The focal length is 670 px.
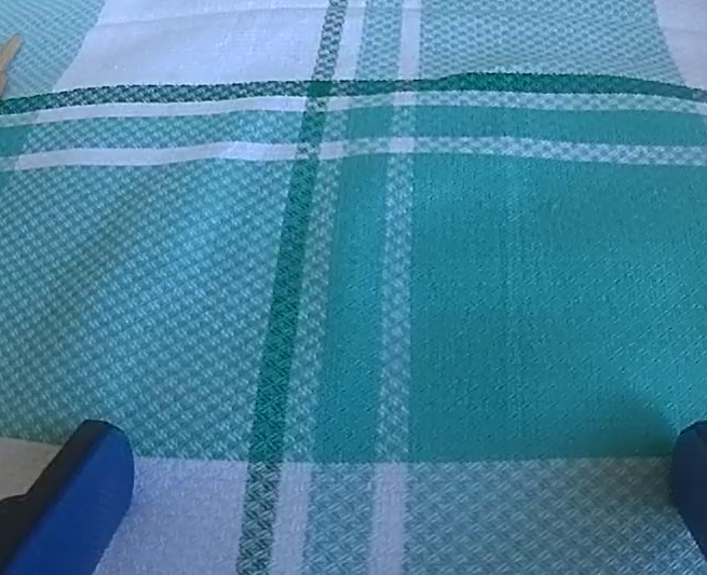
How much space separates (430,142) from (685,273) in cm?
6.5

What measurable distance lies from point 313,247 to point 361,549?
6.2 cm

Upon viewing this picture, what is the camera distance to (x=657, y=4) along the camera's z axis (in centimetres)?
17.6

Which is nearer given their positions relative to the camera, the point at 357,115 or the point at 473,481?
the point at 473,481

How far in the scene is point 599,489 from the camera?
106mm

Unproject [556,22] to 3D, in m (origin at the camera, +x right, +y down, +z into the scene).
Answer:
(0.058, -0.076, 0.174)

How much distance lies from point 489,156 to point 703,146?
0.055 metres

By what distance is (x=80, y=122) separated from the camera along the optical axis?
6.39 inches

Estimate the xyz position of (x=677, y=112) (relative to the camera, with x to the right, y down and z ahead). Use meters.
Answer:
(0.083, -0.044, 0.151)

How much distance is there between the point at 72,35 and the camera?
0.187 meters

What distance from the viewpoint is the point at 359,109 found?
0.520 feet

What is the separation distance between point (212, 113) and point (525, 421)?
0.348 feet

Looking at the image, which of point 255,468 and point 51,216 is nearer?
point 255,468

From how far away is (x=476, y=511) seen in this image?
10.6 cm

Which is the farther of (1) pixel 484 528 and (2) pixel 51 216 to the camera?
(2) pixel 51 216

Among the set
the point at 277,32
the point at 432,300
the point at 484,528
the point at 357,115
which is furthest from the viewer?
the point at 277,32

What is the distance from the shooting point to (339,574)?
103 mm

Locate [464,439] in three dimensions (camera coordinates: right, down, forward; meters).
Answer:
(0.019, 0.027, 0.114)

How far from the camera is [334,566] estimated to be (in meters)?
0.104

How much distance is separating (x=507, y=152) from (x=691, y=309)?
0.055m

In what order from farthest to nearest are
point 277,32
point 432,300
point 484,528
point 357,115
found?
1. point 277,32
2. point 357,115
3. point 432,300
4. point 484,528

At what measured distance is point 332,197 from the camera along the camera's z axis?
14.4 centimetres

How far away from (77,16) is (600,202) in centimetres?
17.1
